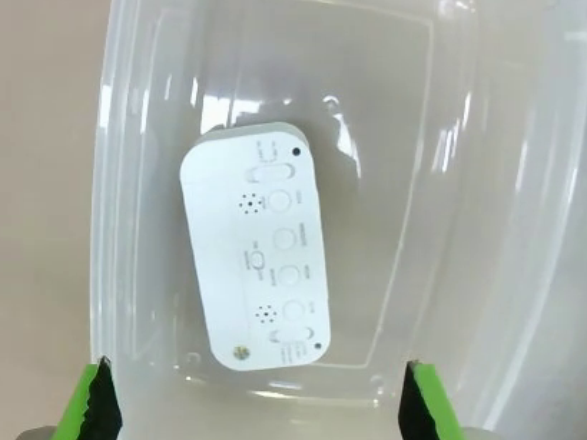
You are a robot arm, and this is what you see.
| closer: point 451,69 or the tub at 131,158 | tub at 131,158 |
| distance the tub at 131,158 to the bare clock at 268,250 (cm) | 9 |
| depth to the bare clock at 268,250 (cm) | 28 |
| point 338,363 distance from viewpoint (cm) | 36 |
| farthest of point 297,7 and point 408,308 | point 408,308 |
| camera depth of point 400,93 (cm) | 31 |
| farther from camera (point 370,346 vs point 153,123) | point 370,346 |
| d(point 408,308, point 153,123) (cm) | 20 |
